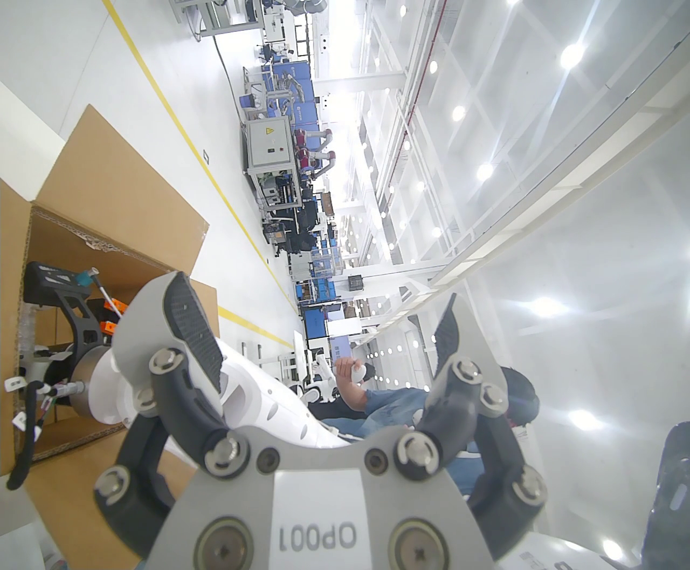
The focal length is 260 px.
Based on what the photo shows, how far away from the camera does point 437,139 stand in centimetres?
444.8

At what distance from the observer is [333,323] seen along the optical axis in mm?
6649

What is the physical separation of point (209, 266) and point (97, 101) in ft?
4.73

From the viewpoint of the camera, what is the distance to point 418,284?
5.37m

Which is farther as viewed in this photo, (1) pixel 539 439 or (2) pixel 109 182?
(1) pixel 539 439

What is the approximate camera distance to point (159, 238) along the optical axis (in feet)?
1.33

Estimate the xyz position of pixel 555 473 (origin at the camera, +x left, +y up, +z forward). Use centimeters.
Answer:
(-278.4, -234.6, 288.8)

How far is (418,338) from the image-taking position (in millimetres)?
6094

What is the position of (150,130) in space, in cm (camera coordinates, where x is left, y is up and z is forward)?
(125.6, 106.3, 173.9)

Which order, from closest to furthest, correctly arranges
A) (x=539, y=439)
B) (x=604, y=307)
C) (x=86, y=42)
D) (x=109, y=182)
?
(x=109, y=182), (x=86, y=42), (x=604, y=307), (x=539, y=439)

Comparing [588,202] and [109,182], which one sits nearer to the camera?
[109,182]

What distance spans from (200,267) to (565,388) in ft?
13.24

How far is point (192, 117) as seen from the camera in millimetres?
2382

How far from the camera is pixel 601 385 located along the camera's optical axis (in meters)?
2.31

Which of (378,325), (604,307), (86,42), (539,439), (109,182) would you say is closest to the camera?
(109,182)

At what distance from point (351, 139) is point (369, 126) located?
20.61 inches

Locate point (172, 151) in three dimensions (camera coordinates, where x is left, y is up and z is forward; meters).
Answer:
(1.256, 1.043, 2.023)

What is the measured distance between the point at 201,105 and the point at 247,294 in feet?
7.14

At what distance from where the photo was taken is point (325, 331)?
6.63m

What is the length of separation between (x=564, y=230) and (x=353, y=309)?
4.96 meters

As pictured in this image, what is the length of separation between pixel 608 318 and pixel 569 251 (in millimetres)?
738

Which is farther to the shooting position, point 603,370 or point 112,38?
point 603,370

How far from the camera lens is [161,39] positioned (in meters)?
1.94
